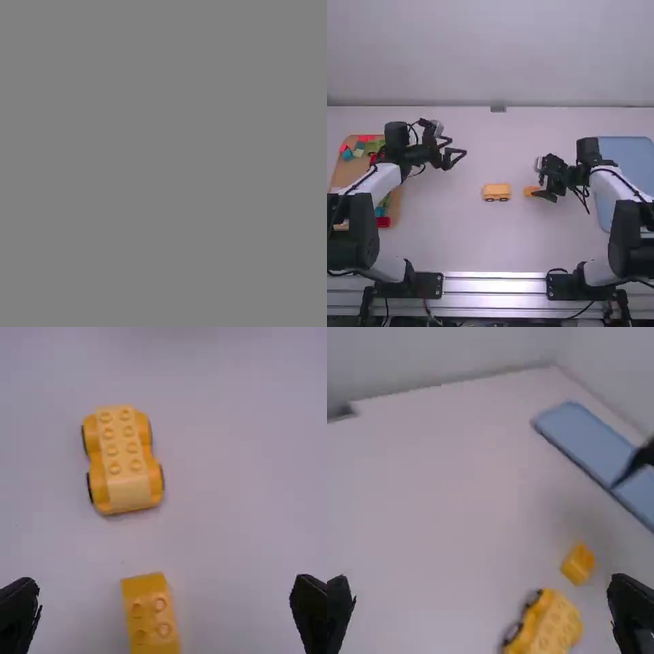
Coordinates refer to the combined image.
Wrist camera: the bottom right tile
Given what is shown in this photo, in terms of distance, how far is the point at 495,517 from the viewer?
0.371 meters

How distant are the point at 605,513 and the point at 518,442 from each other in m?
0.210

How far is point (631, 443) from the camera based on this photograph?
75.7 centimetres

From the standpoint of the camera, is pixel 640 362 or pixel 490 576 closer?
pixel 490 576

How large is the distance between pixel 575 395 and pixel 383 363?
0.615 m

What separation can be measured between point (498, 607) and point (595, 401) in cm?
80.0

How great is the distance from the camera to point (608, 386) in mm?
869

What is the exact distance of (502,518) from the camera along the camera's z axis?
1.231ft

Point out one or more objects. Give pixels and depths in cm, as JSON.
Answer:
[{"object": "yellow car", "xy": [553, 626], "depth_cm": 25.6}, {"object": "blue tray", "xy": [590, 439], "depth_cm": 66.0}]

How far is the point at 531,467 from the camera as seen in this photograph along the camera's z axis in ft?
1.588

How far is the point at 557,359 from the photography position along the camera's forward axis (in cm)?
93.0

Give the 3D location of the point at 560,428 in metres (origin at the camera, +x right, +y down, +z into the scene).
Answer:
(0.163, -0.143, 0.625)

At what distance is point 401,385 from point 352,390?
9.7 centimetres

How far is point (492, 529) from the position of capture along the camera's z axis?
1.163 feet

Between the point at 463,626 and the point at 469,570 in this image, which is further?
the point at 469,570

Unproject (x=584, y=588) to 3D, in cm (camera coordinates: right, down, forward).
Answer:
(12.7, 13.3, 36.1)

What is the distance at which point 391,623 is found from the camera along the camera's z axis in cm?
23.3

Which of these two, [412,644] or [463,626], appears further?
[463,626]
